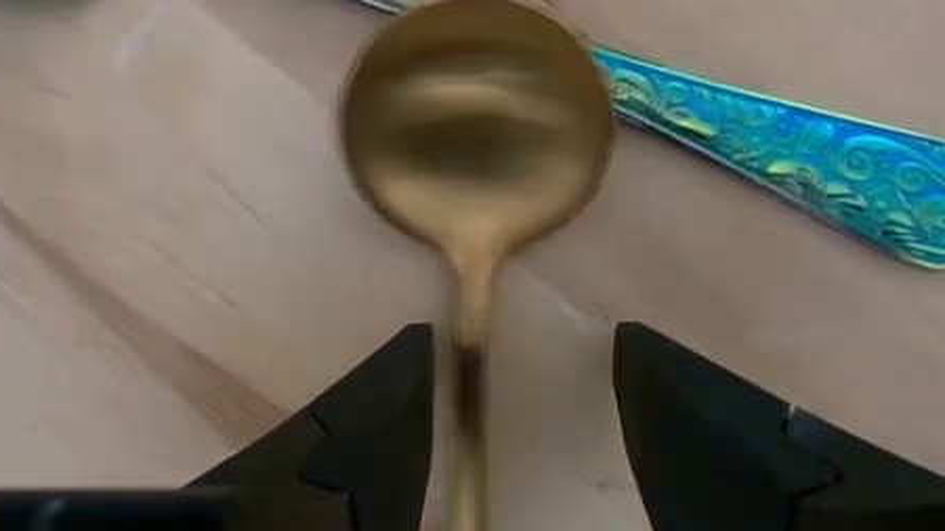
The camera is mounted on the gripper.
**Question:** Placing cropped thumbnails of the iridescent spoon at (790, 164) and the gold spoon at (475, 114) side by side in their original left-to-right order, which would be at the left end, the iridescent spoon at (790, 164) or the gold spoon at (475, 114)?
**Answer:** the gold spoon

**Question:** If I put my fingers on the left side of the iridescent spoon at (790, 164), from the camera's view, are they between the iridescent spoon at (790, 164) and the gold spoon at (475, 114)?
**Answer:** yes

